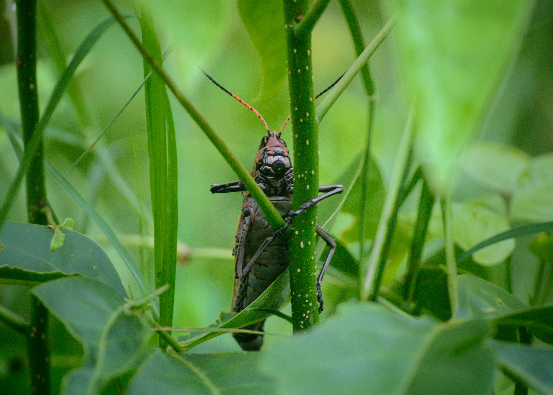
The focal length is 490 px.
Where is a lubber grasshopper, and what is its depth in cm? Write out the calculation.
Location: (257, 228)
Endpoints: (257, 348), (288, 118)
Span in the image = sqrt((288 - 257)^2 + (348 - 118)^2) = 232 px
Real span ≈ 6.4 cm
Distance = focal length * real span / span in the image = 490 * 6.4 / 232 = 13.5 cm
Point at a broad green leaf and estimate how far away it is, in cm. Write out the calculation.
Location: (246, 315)
Endpoints: (183, 346), (289, 288)
Span in the image = sqrt((289 - 183)^2 + (346 - 288)^2) = 121 px
Real span ≈ 2.6 cm
Distance = focal length * real span / span in the image = 490 * 2.6 / 121 = 10.5 cm
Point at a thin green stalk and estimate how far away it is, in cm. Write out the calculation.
Location: (387, 210)
Endpoints: (364, 299), (412, 112)
Span in the image = sqrt((412 - 364)^2 + (299 - 112)^2) = 193 px
Real span ≈ 5.2 cm
Distance = focal length * real span / span in the image = 490 * 5.2 / 193 = 13.2 cm
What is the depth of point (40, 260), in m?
0.103
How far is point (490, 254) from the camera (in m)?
0.138
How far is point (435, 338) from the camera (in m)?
0.073
